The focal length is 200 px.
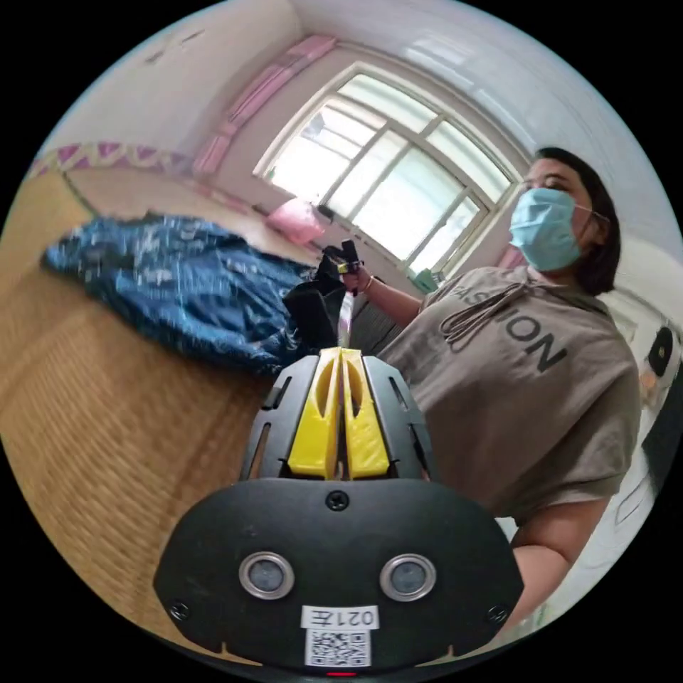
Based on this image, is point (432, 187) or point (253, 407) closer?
point (253, 407)

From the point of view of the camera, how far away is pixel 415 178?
6.279 feet

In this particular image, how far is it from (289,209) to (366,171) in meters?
1.285

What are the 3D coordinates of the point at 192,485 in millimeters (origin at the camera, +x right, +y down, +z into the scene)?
(-190, 174, 171)

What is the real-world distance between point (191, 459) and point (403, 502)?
0.287 metres

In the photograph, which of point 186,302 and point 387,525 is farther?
point 186,302

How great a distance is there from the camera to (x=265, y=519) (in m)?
0.041

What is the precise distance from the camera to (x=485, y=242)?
1958mm

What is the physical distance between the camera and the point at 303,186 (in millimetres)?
2075

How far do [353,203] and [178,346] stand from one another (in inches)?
105.27

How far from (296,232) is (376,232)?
3.985 ft

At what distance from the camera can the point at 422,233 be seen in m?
2.311

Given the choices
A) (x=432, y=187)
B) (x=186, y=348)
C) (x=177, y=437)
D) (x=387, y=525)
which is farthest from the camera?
(x=432, y=187)

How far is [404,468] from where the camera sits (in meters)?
0.061

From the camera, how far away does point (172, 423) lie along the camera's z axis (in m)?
0.209

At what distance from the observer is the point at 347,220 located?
2261 millimetres

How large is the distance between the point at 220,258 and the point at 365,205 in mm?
2280

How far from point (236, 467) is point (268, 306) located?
460mm

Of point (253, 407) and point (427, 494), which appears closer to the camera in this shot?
point (427, 494)

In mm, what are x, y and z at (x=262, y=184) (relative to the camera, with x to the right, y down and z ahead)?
(-1019, -2060, 1900)

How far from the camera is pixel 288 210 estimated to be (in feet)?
5.114

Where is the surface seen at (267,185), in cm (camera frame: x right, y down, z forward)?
(-95.2, -204.3, 191.3)

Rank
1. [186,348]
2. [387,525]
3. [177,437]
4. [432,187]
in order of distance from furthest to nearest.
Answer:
[432,187] → [186,348] → [177,437] → [387,525]
